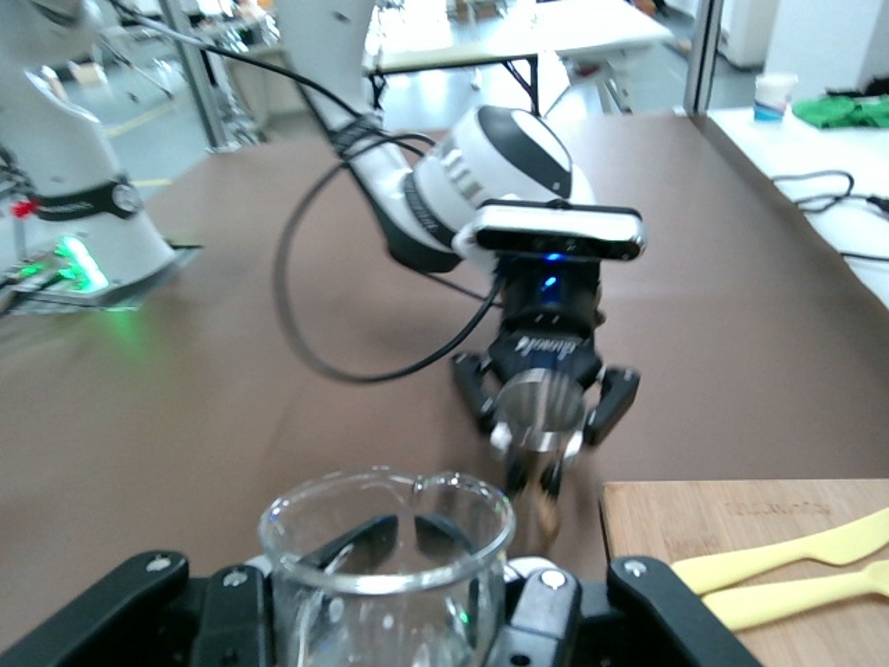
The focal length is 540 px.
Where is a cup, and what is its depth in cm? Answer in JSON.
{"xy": [391, 559], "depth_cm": 14.5}
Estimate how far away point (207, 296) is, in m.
0.75
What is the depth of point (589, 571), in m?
0.37
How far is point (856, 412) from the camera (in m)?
0.46
